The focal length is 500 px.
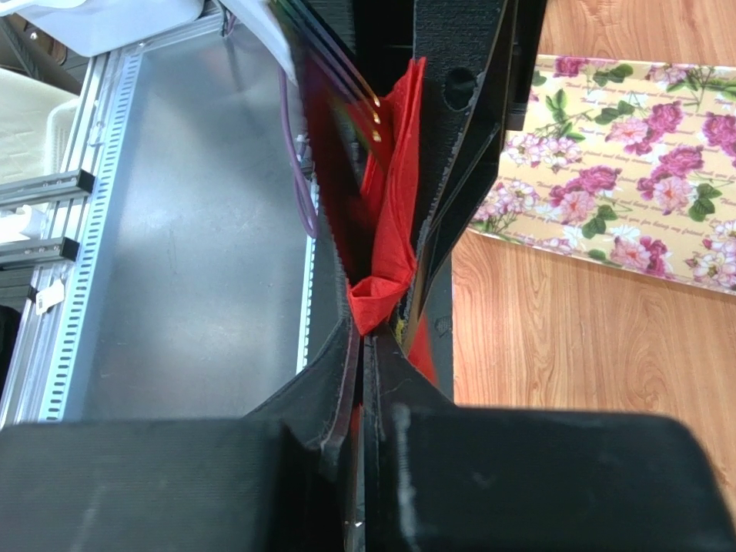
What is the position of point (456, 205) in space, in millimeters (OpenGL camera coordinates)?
(30, 24, -169)

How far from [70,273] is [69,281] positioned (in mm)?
13

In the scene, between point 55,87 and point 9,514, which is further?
point 55,87

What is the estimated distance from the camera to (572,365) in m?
0.446

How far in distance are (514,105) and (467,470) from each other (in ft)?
0.497

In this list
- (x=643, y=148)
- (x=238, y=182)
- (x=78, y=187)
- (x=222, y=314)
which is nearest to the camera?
(x=643, y=148)

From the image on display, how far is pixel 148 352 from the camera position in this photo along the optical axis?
619 millimetres

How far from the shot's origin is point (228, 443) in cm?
3.3

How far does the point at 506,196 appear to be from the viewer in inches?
20.18

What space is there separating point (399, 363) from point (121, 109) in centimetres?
83.9

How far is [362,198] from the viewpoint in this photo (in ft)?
0.417

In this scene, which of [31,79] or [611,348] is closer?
[611,348]

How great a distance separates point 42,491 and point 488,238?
1.648ft

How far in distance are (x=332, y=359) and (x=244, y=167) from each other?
0.592 meters

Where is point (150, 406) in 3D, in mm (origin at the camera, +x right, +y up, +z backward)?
(-263, -157, -594)

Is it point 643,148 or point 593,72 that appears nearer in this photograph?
point 643,148

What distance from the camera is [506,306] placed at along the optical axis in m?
0.483

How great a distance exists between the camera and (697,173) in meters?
0.453

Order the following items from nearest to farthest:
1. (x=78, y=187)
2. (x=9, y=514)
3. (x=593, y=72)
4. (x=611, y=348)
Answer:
1. (x=9, y=514)
2. (x=611, y=348)
3. (x=593, y=72)
4. (x=78, y=187)

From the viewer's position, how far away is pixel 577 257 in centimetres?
46.8

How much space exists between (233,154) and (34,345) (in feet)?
1.290

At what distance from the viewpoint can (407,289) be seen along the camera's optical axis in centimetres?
13.4

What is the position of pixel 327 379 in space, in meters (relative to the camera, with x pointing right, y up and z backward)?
(-0.008, -0.020, -0.098)
